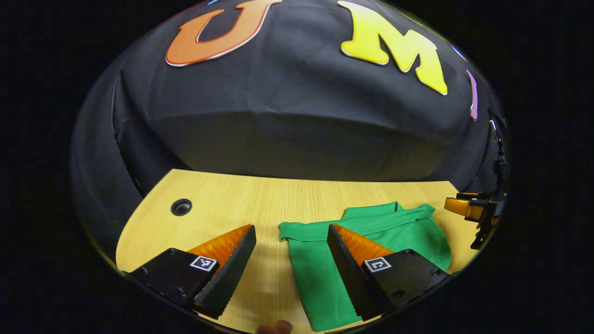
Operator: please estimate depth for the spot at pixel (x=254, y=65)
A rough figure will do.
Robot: 206 millimeters
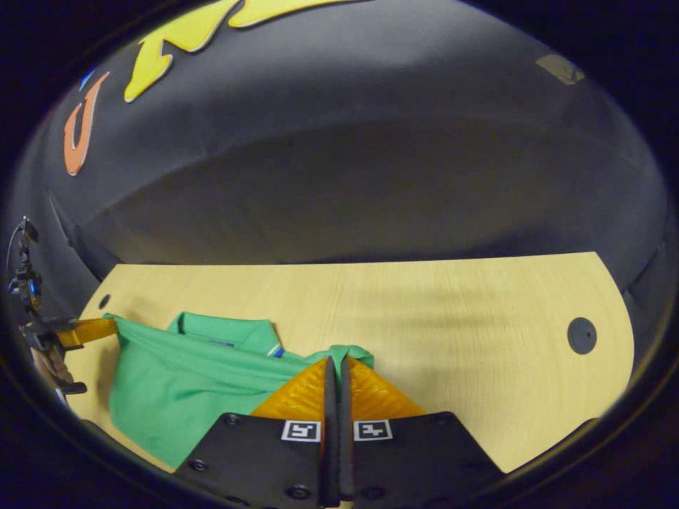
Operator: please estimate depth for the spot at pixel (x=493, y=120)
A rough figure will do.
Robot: 125 millimeters
